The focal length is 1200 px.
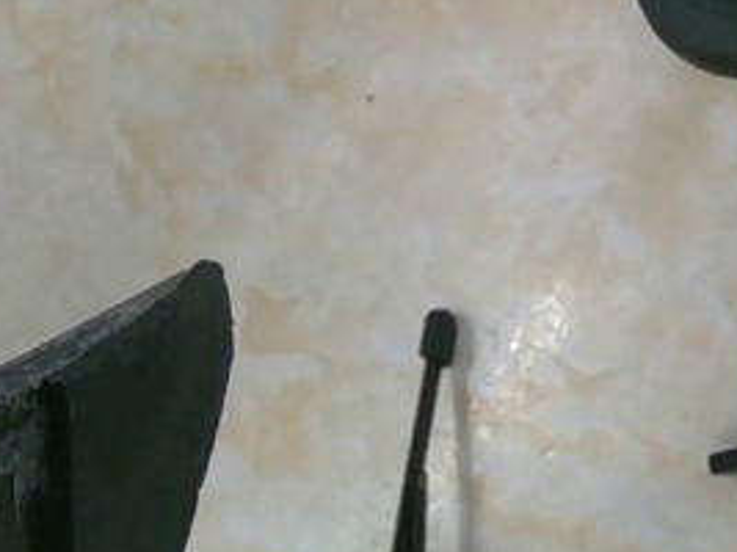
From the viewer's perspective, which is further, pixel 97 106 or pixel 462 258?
pixel 97 106

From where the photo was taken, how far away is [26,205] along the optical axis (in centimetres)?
63.2

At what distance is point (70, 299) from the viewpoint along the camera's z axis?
1.975 feet

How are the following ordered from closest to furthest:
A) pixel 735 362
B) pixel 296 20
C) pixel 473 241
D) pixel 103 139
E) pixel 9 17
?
1. pixel 735 362
2. pixel 473 241
3. pixel 296 20
4. pixel 103 139
5. pixel 9 17

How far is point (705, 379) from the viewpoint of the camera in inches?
16.93

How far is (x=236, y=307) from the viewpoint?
1.805 feet

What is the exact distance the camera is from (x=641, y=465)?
0.437 metres

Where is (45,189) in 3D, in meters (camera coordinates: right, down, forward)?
(-0.153, -0.045, 0.628)

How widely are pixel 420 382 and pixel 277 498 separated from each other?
3.26 inches

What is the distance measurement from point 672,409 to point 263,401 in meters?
0.181

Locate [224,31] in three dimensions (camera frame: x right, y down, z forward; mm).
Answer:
(-67, -118, 592)

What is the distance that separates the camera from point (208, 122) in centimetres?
58.4

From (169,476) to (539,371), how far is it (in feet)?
1.116

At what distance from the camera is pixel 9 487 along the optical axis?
4.07 inches

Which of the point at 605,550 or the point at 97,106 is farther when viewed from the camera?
the point at 97,106

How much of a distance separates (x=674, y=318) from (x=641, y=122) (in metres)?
0.081

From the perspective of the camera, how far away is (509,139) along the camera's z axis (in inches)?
19.51

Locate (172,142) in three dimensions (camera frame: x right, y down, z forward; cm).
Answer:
(-8.9, -6.5, 59.2)

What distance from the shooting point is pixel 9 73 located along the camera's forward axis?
2.173ft

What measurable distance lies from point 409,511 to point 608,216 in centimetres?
13.4

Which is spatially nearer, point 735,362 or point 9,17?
point 735,362

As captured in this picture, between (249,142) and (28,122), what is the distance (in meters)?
0.141

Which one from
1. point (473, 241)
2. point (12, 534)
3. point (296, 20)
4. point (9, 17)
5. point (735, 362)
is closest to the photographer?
point (12, 534)
